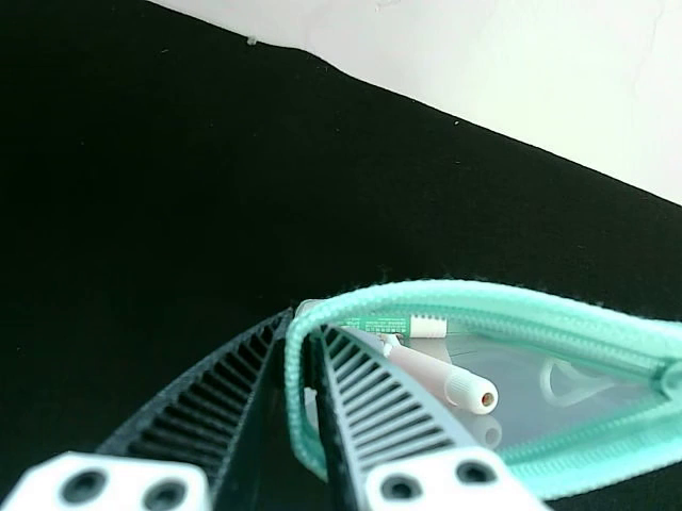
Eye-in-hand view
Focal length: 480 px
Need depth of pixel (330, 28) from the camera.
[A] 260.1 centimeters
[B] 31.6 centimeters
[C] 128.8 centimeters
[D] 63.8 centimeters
B
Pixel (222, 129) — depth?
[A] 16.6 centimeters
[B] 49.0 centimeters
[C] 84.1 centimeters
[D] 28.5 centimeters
D
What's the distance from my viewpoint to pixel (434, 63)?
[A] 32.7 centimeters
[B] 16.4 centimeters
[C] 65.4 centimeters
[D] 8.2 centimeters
A
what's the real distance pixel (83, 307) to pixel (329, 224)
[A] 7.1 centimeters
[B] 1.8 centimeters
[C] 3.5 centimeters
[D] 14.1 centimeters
D
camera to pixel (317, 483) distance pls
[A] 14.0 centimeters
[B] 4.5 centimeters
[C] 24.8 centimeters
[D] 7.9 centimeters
C
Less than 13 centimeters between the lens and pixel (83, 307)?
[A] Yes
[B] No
B
